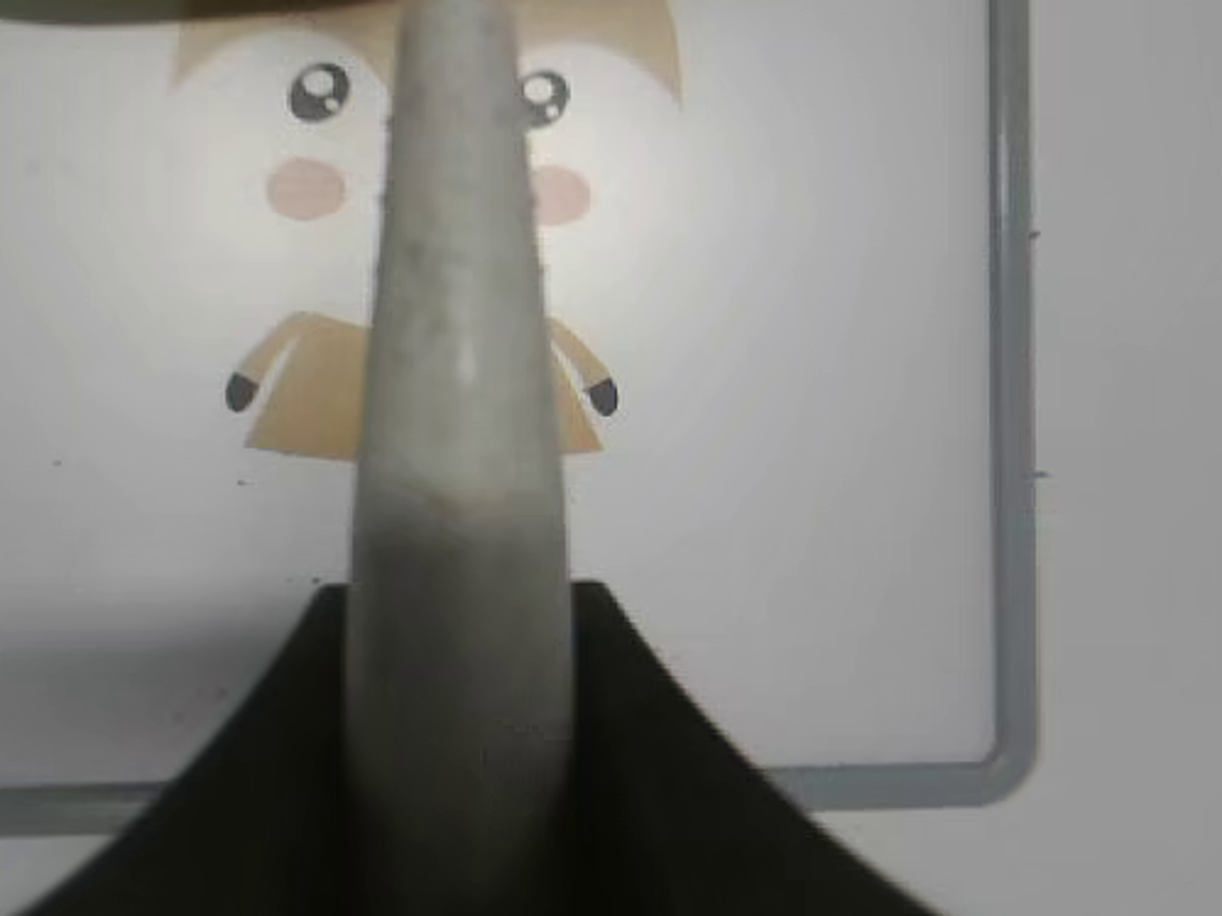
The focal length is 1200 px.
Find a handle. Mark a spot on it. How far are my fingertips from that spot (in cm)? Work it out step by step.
Where the fingertips would meet: pixel (466, 694), depth ~ 12.1 cm
Handle: pixel (461, 390), depth ~ 8.9 cm
Ahead = object depth - fingertip depth = 8.9 - 12.1 = -3.2 cm
Right of the fingertips ~ 0.0 cm
Down from the fingertips ~ -2.9 cm
Distance = sqrt(ahead**2 + right**2 + down**2) = sqrt((-3.2)**2 + 0.0**2 + (-2.9)**2) = 4.3 cm
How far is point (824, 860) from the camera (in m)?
0.07
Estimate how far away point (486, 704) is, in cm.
8.6
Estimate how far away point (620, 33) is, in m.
0.21
